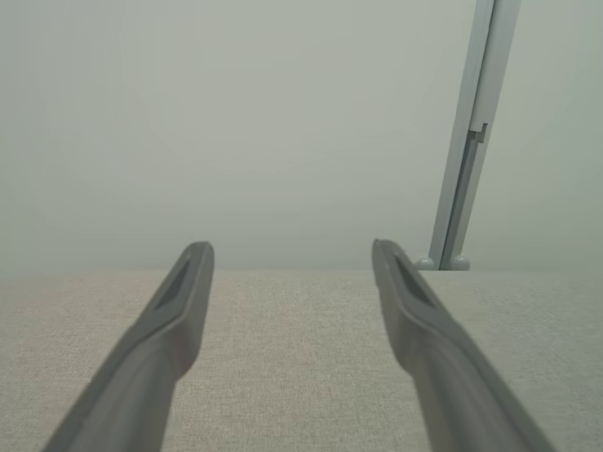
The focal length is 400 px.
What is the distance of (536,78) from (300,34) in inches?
16.02

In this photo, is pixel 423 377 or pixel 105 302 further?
pixel 105 302

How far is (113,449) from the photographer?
0.193 ft

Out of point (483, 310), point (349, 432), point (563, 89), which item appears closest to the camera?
point (349, 432)

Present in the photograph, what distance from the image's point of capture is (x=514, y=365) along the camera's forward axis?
12.75 inches

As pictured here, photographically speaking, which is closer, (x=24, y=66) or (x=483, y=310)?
(x=483, y=310)

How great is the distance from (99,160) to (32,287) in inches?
10.80

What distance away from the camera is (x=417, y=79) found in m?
0.65

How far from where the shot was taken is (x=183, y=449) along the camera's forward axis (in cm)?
25.5

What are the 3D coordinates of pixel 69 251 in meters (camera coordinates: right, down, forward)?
(-0.402, 0.045, 0.700)

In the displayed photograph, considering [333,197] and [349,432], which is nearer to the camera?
[349,432]

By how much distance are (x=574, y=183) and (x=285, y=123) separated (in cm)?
55.1

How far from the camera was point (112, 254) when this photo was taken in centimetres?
71.1

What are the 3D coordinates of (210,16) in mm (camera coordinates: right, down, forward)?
(-135, -308, 571)

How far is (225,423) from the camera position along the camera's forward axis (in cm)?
27.0

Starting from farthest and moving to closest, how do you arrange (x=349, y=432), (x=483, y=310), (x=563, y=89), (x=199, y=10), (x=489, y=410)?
(x=563, y=89) → (x=199, y=10) → (x=483, y=310) → (x=349, y=432) → (x=489, y=410)

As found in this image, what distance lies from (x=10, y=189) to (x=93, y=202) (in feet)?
0.43

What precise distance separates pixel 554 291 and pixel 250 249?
1.543 feet

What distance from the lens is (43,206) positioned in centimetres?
66.1

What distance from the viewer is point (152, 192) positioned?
673mm

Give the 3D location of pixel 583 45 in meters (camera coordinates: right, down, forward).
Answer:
(0.468, -0.300, 0.643)

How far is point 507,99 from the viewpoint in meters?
0.68

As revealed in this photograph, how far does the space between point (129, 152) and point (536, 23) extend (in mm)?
690
